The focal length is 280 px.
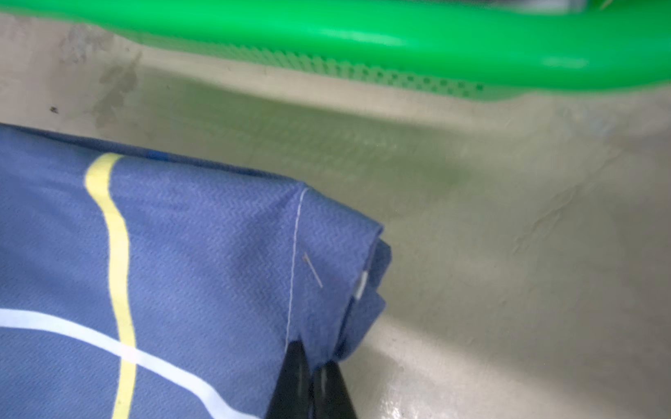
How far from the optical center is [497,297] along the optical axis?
0.488ft

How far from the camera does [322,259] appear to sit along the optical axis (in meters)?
0.091

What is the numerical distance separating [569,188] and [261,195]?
5.84 inches

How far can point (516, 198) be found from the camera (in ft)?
0.494

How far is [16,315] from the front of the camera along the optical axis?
0.375 ft

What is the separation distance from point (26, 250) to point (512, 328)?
0.760 feet

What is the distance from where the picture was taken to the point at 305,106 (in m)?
0.182

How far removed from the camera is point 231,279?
9.9 cm

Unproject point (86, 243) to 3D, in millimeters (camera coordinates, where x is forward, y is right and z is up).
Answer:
(107, -105, -14)

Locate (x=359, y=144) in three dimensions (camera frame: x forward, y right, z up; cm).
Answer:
(17.2, 1.4, 3.8)

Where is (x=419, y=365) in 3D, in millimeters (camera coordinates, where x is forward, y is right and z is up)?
(154, 44, -78)

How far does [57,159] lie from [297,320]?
11.3cm

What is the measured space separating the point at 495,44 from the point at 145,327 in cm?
15.0

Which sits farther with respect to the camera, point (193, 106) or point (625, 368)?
point (193, 106)

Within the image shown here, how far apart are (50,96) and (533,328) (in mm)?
431

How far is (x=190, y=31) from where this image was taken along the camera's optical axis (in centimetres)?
8.9

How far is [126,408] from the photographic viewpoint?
11.8 centimetres

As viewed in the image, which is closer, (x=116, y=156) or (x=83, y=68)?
(x=116, y=156)

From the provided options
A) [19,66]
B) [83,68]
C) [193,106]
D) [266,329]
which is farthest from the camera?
[19,66]

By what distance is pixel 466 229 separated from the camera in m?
0.155

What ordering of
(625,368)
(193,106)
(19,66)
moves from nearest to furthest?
(625,368), (193,106), (19,66)

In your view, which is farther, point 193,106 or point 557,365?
point 193,106
